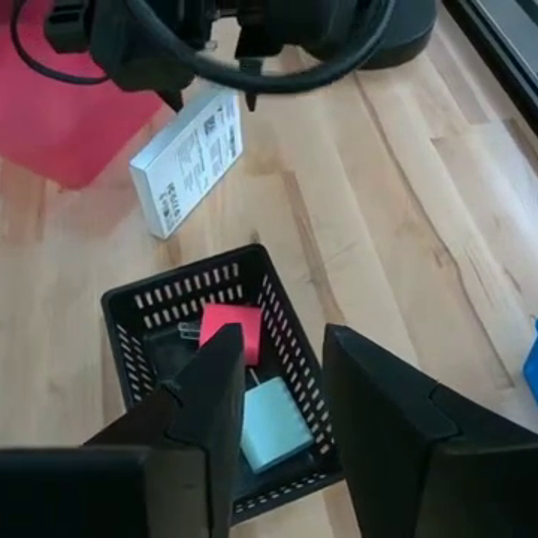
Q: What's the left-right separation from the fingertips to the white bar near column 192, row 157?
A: Left: 2.1 inches
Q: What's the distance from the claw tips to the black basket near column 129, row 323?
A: Around 9.7 inches
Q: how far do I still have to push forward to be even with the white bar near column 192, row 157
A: Around 11.4 inches
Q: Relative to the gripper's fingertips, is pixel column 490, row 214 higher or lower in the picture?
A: Higher
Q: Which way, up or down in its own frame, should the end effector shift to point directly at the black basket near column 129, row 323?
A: Down
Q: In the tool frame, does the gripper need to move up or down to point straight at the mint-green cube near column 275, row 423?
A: Down
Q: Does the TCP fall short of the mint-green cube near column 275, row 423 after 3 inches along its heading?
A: Yes
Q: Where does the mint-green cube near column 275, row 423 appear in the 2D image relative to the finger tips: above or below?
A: Below
